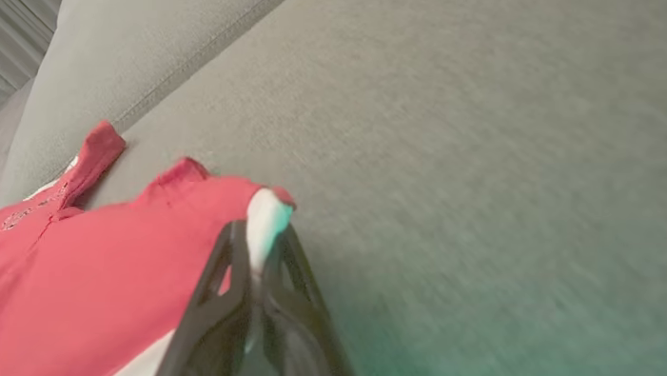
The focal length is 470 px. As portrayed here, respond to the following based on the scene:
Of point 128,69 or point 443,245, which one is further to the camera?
point 128,69

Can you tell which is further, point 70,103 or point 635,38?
point 70,103

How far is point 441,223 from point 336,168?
0.050 m

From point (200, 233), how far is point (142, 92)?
15.64 inches

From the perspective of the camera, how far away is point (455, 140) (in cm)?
16.5

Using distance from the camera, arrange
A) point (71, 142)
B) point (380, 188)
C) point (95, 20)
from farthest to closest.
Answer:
point (95, 20) > point (71, 142) > point (380, 188)

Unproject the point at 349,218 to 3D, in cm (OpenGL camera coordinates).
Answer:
(0.5, -1.0, -16.3)

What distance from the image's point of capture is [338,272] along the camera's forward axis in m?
0.150

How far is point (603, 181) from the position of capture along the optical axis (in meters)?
0.135

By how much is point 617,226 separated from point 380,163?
2.87 inches

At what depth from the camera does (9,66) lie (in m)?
3.071

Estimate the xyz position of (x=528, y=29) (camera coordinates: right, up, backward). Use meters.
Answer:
(0.070, 0.058, -0.186)

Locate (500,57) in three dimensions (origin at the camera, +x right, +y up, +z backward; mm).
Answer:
(60, 47, -183)

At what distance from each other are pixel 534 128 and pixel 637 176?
0.032 meters

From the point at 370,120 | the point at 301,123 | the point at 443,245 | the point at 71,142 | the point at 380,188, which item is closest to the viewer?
the point at 443,245

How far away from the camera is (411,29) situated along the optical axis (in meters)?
0.222

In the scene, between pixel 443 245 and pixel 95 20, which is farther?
pixel 95 20

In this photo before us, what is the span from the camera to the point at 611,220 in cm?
12.7

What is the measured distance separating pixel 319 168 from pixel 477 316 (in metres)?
0.084

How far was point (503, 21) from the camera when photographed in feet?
0.644

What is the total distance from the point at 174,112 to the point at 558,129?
0.755 ft

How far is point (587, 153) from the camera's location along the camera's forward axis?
14.2 cm

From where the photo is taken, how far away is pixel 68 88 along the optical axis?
0.583 m
